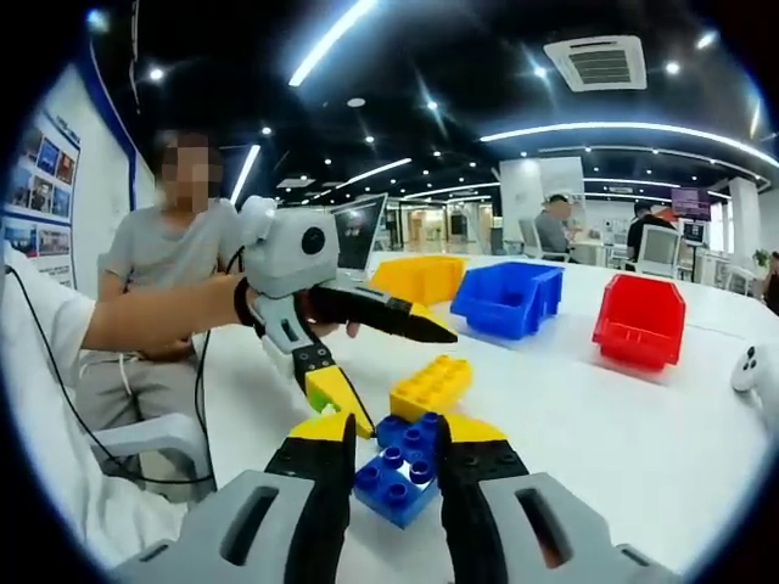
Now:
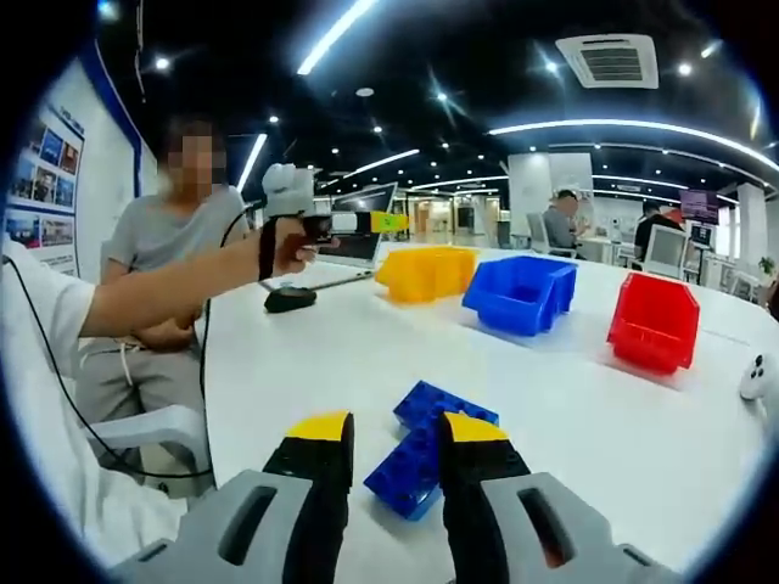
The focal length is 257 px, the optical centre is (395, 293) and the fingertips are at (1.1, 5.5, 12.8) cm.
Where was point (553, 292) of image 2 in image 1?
[537, 296]
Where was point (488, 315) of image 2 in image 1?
[476, 321]
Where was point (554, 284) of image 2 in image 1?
[538, 287]
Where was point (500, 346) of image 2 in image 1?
[489, 350]
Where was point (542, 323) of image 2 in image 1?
[528, 326]
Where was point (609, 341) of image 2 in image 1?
[594, 341]
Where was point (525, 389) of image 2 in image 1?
[511, 391]
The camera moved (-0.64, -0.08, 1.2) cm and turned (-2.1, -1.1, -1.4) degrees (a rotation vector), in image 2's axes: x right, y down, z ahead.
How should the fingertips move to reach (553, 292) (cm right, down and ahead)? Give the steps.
Match in image 1: (537, 296)
Lens distortion: too large to triangulate
Estimated depth ~ 27.3 cm
Right of the camera ~ 19.4 cm
Down from the camera ~ -0.1 cm
Offset = (right, down, depth) - fingertips = (19.4, -0.1, 27.3) - (1.1, 5.5, 12.8) = (18.3, -5.6, 14.5) cm
Is that point where the fingertips would close? no
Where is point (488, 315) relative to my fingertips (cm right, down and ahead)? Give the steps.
Match in image 1: (476, 321)
Lens distortion: small
Corrected for the turn = (476, 321) rotated by (2.1, 1.1, 1.4) degrees = (481, 314)
Parallax in x = 481 - 488 = -7 px, too small to triangulate
Estimated depth ~ 32.0 cm
Right of the camera ~ 12.2 cm
Down from the camera ~ 2.9 cm
Offset = (right, down, depth) - fingertips = (12.2, 2.9, 32.0) - (1.1, 5.5, 12.8) = (11.1, -2.6, 19.2) cm
Is that point where the fingertips would close? no
